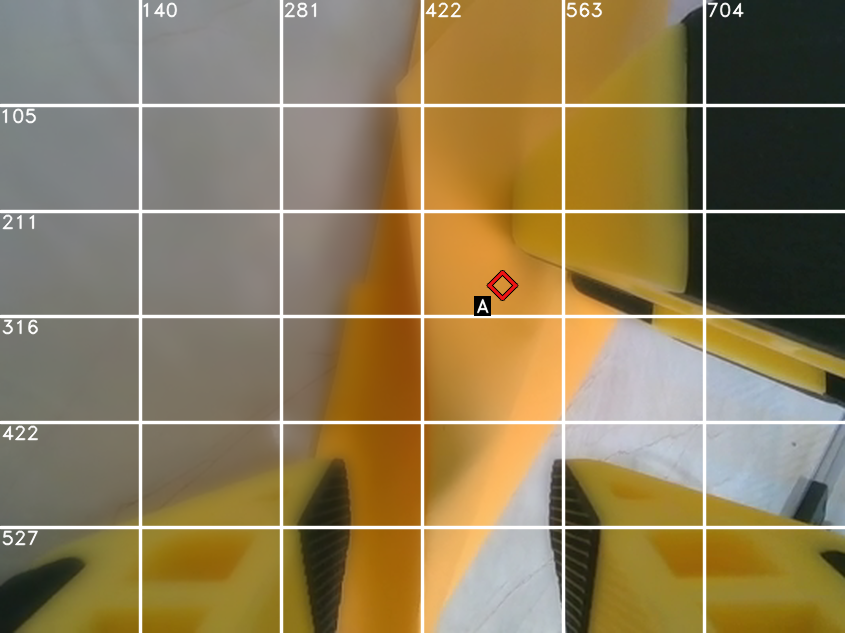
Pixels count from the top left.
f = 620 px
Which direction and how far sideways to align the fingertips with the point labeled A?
Right: 1.1 cm.
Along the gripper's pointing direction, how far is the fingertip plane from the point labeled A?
4.2 cm.
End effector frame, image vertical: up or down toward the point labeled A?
Up.
